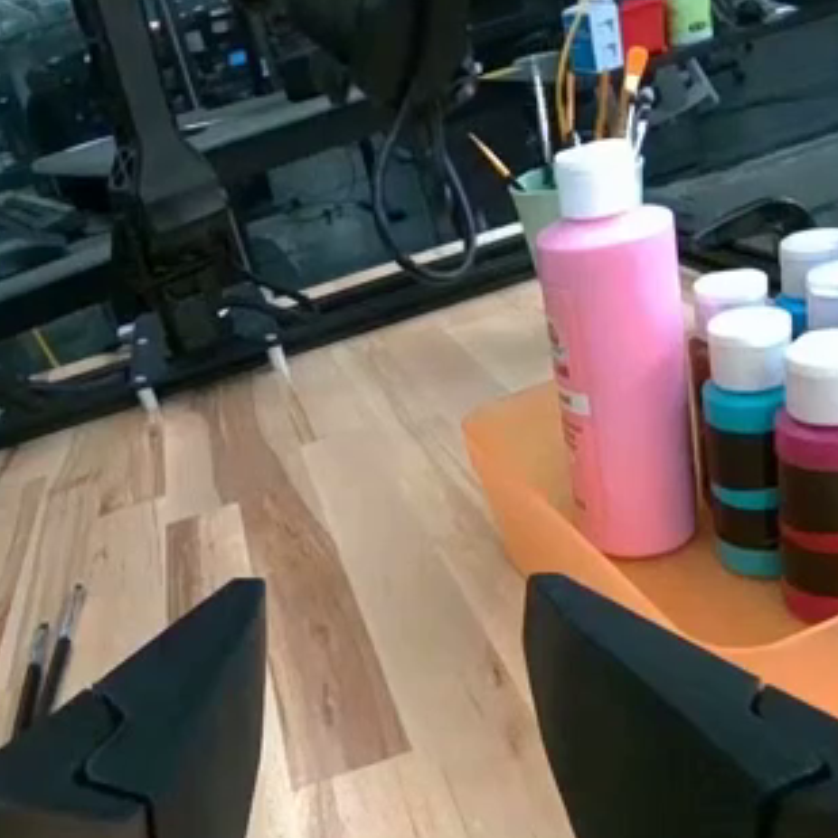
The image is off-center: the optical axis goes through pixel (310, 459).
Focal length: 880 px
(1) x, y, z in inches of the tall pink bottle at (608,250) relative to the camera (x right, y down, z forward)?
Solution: 3.9, -2.8, 12.0
